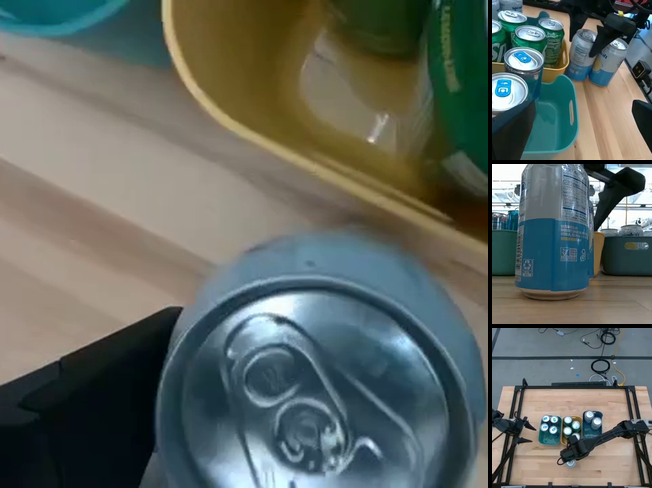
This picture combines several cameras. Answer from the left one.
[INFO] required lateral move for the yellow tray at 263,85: left
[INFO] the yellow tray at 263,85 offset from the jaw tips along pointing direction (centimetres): 8.0
